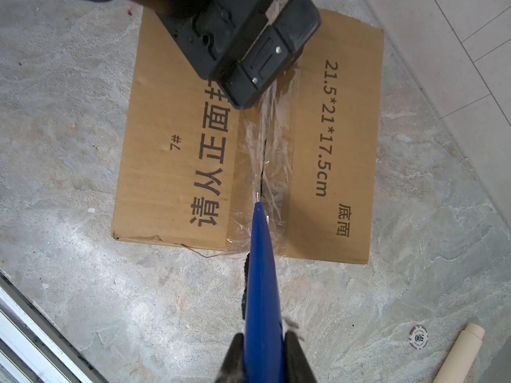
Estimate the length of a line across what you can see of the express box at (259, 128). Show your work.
Real size ≈ 20.1 cm
Endpoints: (127, 116), (376, 140)
Apparent size = √((376 - 127)² + (140 - 116)²) = 250 px
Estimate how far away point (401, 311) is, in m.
0.423
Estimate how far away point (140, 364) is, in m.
0.330
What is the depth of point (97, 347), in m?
0.319
